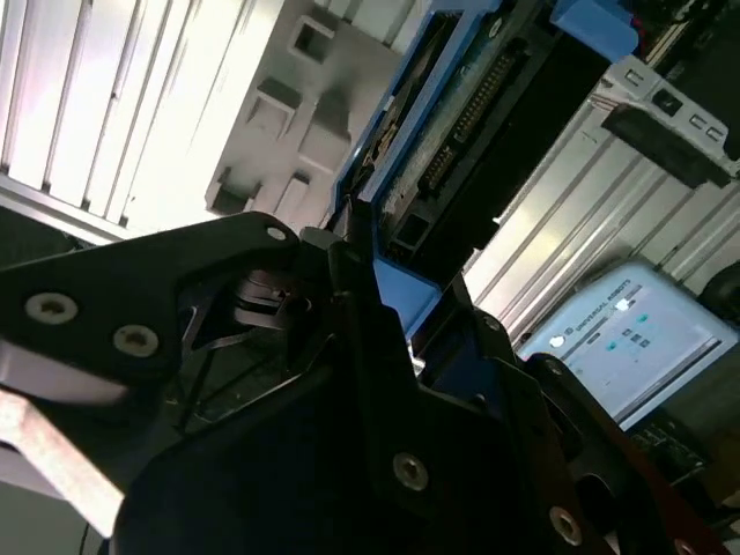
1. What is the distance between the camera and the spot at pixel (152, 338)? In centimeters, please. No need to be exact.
Looks like 7 cm.
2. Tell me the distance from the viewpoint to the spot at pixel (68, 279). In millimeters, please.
It's 70 mm away.
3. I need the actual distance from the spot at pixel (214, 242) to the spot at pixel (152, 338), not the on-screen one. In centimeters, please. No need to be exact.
Estimated: 3 cm.
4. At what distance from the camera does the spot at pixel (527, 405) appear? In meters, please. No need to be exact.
Approximately 0.09 m.
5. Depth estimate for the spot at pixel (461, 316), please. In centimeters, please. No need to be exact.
Roughly 13 cm from the viewpoint.
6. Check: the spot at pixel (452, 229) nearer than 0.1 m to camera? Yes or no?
no
